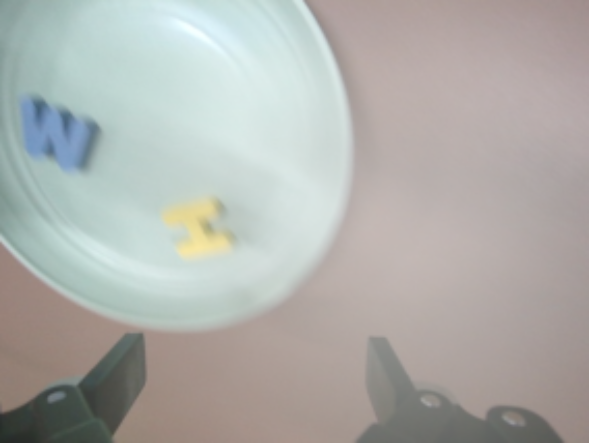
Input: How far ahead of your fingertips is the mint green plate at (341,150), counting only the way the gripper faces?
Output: Around 2.0 cm forward.
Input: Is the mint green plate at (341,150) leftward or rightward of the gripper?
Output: Pretty sure it's right.
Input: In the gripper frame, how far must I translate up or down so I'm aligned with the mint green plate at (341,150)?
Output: Just 9.0 cm up.
